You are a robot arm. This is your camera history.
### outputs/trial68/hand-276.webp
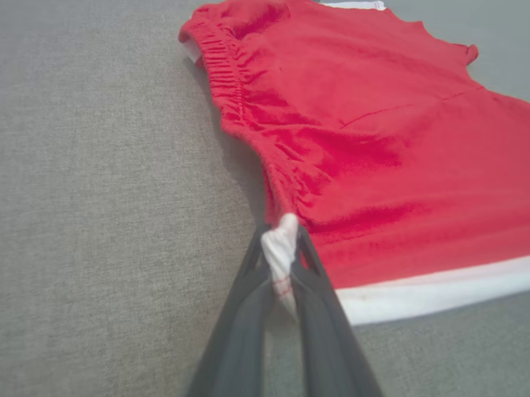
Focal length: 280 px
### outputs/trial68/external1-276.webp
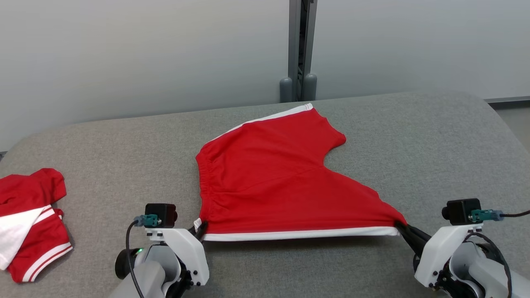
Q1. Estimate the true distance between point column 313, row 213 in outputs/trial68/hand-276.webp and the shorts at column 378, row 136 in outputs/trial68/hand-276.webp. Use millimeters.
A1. That's roughly 73 millimetres.

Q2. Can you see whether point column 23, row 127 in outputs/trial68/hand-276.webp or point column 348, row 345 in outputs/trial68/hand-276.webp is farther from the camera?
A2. I'd go with point column 23, row 127 in outputs/trial68/hand-276.webp.

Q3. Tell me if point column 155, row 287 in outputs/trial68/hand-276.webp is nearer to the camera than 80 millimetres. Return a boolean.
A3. false

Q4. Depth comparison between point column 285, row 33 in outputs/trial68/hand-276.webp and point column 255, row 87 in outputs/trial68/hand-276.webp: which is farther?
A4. Point column 285, row 33 in outputs/trial68/hand-276.webp, it's more distant.

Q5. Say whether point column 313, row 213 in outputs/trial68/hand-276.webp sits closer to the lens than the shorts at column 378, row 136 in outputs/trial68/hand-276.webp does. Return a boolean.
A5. true

